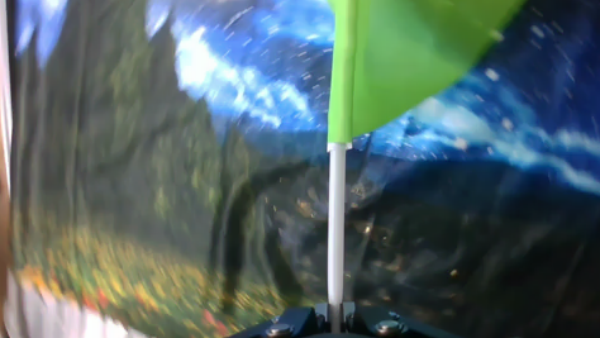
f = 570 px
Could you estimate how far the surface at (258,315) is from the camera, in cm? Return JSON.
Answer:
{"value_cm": 73.4}
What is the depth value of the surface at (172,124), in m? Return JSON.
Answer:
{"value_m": 0.715}
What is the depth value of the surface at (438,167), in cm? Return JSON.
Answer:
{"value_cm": 59.3}
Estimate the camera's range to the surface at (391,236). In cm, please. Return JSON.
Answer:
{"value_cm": 63.5}
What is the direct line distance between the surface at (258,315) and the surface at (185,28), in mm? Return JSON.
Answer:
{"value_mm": 363}
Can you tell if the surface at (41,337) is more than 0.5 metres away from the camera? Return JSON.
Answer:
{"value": true}
